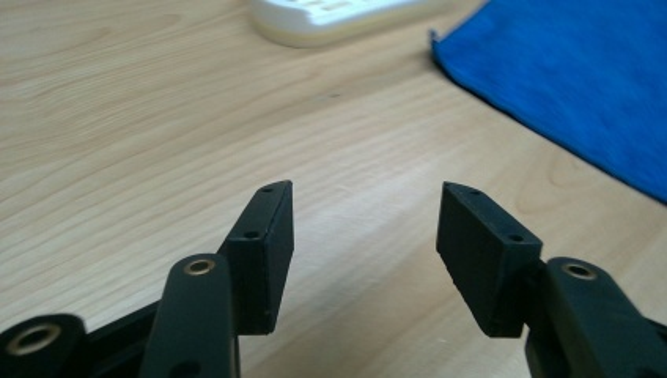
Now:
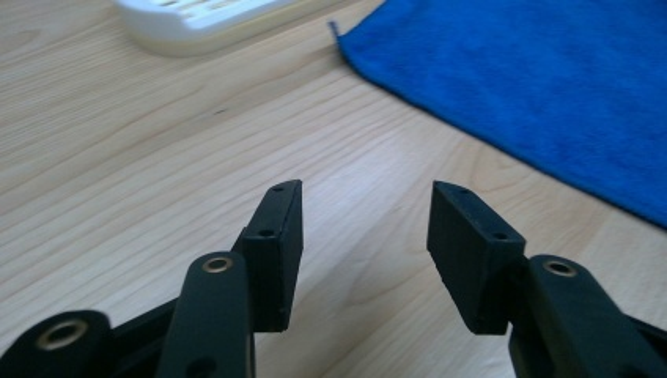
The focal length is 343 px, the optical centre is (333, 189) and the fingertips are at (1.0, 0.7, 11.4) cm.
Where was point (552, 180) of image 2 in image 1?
[621, 184]
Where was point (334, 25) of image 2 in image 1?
[431, 33]
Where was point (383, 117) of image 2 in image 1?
[472, 116]
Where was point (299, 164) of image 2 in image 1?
[395, 150]
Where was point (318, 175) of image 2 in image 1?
[408, 163]
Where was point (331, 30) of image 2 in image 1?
[427, 37]
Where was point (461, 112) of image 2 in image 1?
[540, 118]
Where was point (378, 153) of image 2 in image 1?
[468, 145]
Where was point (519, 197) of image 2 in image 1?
[591, 198]
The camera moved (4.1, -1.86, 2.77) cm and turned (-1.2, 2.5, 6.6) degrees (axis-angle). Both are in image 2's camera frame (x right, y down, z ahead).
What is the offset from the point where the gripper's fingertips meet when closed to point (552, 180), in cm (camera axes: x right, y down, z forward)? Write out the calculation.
Same point in image 1: (621, 184)
Lens distortion: small
Without the rotation = (621, 184) rotated by (1.2, -2.5, -6.6) degrees = (594, 146)
Shift in x = 594 - 552 = 42 px
Pixels from centre = 594 - 333 = 261 px
Depth = (focal length * move right - pixels from centre * move ahead) / shift = (343 * 4.1 - 261 * 2.77) / 42 = (1406.3 - 722.97) / 42 = 683.33 / 42 = 16.3 cm
Right of the camera = (x - centre x) * depth / focal length = (552 - 333) * 16.3 / 343 = 10.4 cm
Down from the camera = (y - centre y) * depth / focal length = (180 - 189) * 16.3 / 343 = -0.4 cm
From the fingertips = (right, down, depth) - fingertips = (10.4, -0.4, 16.3) - (1.0, 0.7, 11.4) = (9.4, -1.1, 4.9) cm
Between the fingers? no
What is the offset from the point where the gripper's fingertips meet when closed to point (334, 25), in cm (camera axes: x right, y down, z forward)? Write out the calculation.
Same point in image 1: (431, 33)
Lens distortion: small
Without the rotation = (431, 33) rotated by (1.2, -2.5, -6.6) degrees = (397, 17)
Shift in x = 397 - 334 = 63 px
Pixels from centre = 397 - 333 = 64 px
Depth = (focal length * move right - pixels from centre * move ahead) / shift = (343 * 4.1 - 64 * 2.77) / 63 = (1406.3 - 177.28) / 63 = 1229.02 / 63 = 19.5 cm
Right of the camera = (x - centre x) * depth / focal length = (334 - 333) * 19.5 / 343 = 0.1 cm
Down from the camera = (y - centre y) * depth / focal length = (25 - 189) * 19.5 / 343 = -9.3 cm
From the fingertips = (right, down, depth) - fingertips = (0.1, -9.3, 19.5) - (1.0, 0.7, 11.4) = (-0.9, -10.0, 8.1) cm
Between the fingers? no
